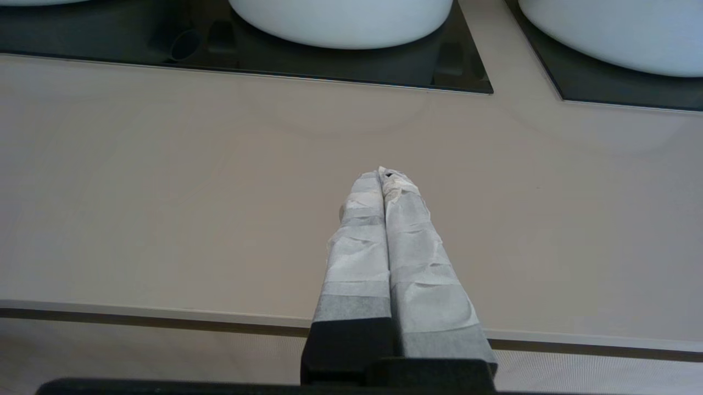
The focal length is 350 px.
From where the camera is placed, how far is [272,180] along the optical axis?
30.0cm

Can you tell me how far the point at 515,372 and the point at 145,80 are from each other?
17.25 inches

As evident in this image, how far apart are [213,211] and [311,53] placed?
240mm

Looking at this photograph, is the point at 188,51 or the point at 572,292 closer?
the point at 572,292

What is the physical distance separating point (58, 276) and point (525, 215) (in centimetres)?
35.1

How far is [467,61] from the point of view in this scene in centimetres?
43.3

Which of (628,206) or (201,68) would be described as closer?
(628,206)

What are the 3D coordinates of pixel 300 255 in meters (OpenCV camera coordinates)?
(-0.039, 0.041, 0.258)

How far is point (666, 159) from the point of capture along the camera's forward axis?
347 millimetres

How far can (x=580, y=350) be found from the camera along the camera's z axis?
0.773 feet

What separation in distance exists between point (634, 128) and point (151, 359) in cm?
49.8

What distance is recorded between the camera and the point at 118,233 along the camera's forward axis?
0.852 ft

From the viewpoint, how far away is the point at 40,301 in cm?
22.6

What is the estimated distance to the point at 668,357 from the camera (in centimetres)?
23.7

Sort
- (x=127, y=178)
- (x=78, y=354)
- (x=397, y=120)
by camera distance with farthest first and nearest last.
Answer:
(x=397, y=120) → (x=127, y=178) → (x=78, y=354)

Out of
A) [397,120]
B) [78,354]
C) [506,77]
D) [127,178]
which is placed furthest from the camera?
[506,77]

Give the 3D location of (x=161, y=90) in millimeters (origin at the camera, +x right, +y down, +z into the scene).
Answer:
(-200, -113, 365)

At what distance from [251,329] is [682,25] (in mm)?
520

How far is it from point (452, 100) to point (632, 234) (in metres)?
0.208

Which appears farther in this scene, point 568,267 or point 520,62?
point 520,62

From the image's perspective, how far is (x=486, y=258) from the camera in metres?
0.265

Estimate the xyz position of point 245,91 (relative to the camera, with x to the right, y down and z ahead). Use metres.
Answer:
(-0.115, -0.114, 0.373)

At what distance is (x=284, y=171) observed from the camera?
1.009 ft
